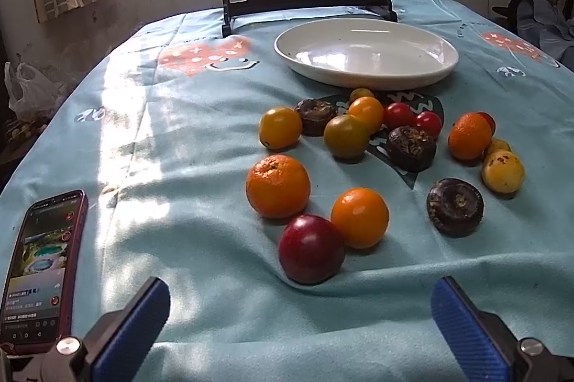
Which side of the dark red plum, right or left in the image, would need padding to protect it from a sideways knock against the speckled yellow fruit seen at 502,171? right
Taking image rows numbered from the top, is the row of the speckled yellow fruit seen at 502,171 minus the row of the dark red plum negative or positive? negative
To move the speckled yellow fruit seen at 502,171 onto the spot of the dark red plum by the shortest path, which way does it go in the image, left or right? left
